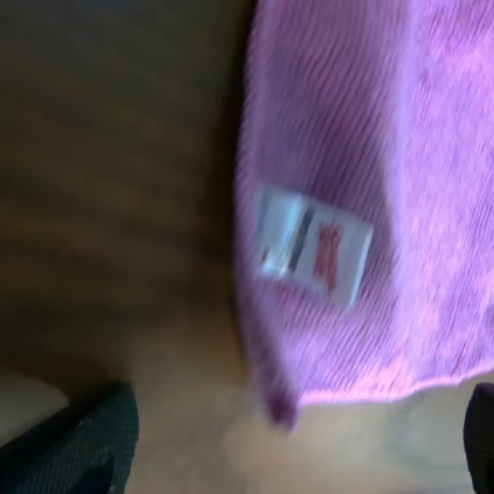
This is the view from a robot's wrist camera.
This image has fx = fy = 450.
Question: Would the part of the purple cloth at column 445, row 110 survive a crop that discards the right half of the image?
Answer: no

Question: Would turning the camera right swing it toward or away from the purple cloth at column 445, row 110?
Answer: toward

